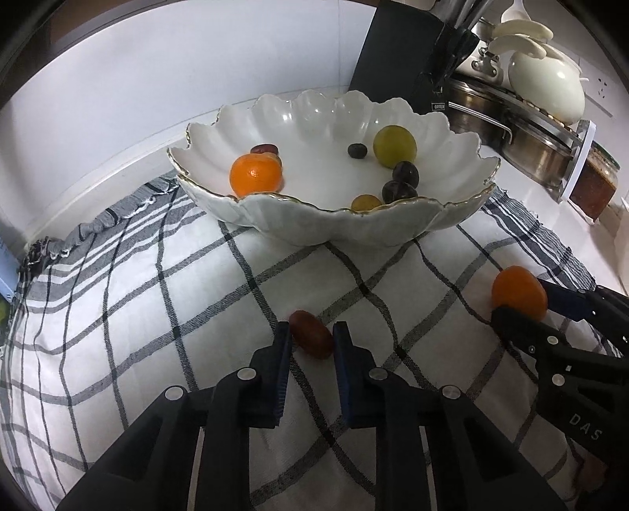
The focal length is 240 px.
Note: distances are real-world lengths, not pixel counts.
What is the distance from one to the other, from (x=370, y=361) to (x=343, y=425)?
0.138 feet

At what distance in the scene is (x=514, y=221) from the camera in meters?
0.189

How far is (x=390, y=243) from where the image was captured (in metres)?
0.138

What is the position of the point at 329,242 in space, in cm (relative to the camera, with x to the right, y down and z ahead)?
(1.3, -1.8, 17.3)

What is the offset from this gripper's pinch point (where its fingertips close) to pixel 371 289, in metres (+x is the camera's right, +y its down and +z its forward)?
(0.037, -0.021, 0.016)

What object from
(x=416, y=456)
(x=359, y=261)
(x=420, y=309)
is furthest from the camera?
(x=359, y=261)

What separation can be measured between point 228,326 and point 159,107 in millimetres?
286

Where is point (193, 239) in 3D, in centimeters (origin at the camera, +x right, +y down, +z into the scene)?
(-9.8, -2.3, 18.2)

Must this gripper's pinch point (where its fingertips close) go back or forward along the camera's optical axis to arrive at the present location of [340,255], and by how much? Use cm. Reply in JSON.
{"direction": "forward", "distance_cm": 3.5}

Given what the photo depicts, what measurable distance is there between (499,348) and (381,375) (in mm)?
105

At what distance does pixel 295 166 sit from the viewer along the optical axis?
235mm

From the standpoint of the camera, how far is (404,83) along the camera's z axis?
226mm

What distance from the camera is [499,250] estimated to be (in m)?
0.164

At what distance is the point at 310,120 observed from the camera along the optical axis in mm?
268

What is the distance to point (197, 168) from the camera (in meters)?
0.170

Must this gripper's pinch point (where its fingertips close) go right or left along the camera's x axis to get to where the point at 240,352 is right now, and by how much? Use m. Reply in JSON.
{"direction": "left", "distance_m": 0.039}

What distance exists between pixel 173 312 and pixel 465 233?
0.235 meters

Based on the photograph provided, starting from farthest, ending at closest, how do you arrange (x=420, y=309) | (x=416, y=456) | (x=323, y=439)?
(x=420, y=309) → (x=323, y=439) → (x=416, y=456)

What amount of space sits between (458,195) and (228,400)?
19.5 cm

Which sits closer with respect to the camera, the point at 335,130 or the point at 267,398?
the point at 267,398

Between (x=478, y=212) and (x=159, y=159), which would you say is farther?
(x=159, y=159)

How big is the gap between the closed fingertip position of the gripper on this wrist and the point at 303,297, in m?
0.023

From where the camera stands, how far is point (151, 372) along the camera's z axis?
0.112 meters

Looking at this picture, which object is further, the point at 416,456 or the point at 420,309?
the point at 420,309

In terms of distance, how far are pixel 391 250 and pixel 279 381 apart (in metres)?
0.123

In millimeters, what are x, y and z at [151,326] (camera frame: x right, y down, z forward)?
(-107, 40, 132)

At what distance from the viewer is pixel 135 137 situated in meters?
0.214
